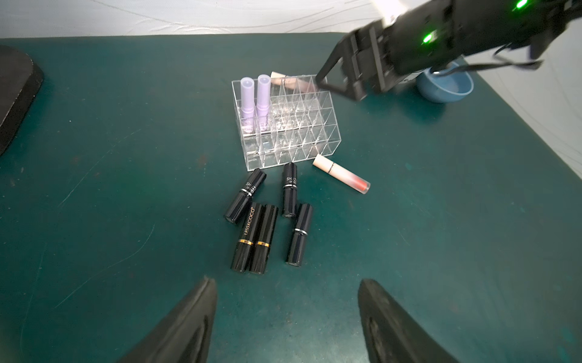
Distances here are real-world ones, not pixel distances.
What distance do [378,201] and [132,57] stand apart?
487mm

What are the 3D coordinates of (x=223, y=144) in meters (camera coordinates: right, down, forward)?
(-0.099, -0.046, 0.316)

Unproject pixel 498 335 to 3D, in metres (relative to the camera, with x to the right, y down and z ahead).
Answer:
(0.268, 0.190, 0.258)

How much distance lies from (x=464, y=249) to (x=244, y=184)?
0.337 m

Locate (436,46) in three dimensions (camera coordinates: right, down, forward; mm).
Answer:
(128, -104, 175)

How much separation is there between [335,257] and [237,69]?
0.361m

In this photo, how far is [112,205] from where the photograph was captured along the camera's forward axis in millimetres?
251

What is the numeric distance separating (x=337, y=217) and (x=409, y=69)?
0.611 ft

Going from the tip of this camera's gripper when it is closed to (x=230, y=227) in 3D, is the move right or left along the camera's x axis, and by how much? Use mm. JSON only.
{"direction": "left", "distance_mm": 74}

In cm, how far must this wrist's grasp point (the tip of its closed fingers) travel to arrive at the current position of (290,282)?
16.6

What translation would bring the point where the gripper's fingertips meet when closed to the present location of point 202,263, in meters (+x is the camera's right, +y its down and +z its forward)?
(-0.100, 0.046, 0.144)

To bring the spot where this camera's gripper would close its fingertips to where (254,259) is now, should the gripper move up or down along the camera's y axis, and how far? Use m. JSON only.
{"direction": "down", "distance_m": 0.041}

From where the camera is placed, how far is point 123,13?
373mm

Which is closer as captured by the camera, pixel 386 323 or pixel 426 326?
pixel 386 323

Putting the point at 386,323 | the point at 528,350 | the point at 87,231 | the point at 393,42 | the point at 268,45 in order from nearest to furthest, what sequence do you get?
the point at 386,323 < the point at 393,42 < the point at 87,231 < the point at 528,350 < the point at 268,45

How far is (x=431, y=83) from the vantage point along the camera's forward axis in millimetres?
411

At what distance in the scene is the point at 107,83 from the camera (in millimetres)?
331

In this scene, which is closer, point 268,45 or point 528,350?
point 528,350

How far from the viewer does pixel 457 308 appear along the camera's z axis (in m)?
0.264

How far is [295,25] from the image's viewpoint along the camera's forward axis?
1.580 feet

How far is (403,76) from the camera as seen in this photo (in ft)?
0.687

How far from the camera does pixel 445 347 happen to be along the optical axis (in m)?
0.242

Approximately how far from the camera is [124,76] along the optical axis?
34.5 centimetres

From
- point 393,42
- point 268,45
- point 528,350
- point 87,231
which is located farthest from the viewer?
point 268,45

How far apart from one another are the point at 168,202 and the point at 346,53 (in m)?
0.266

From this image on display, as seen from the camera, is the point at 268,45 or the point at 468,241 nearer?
the point at 468,241

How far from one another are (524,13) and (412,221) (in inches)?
9.58
